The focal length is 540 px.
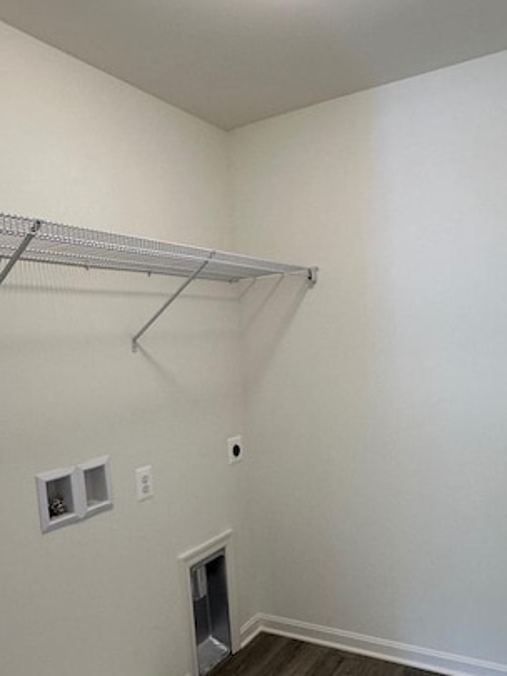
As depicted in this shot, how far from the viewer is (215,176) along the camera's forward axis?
2730mm

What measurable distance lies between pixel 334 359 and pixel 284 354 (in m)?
0.27

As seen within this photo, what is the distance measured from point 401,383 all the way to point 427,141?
101cm

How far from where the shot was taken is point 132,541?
206 cm

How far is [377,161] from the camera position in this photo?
2425 millimetres

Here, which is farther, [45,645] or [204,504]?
[204,504]

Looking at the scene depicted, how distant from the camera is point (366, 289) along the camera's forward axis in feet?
8.06

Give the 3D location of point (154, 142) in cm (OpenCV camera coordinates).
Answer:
(-40, -78, 237)

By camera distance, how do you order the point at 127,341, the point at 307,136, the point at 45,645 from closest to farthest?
the point at 45,645
the point at 127,341
the point at 307,136

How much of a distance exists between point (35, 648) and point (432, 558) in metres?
1.63

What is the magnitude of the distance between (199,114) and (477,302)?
151 centimetres

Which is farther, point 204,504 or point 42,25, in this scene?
point 204,504

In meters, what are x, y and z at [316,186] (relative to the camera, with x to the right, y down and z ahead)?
(0.30, -0.67, 2.57)

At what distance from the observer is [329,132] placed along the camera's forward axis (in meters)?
2.54

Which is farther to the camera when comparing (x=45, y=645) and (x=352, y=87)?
(x=352, y=87)

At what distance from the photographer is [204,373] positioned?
2542mm

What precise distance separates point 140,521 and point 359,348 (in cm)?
122

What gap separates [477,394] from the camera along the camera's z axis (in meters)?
2.19

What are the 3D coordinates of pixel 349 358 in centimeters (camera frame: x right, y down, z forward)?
(46, 12, 250)

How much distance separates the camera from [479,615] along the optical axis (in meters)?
2.15

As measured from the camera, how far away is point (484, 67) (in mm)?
2213

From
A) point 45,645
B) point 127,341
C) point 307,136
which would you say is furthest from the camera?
point 307,136

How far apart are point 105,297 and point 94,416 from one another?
0.44 meters
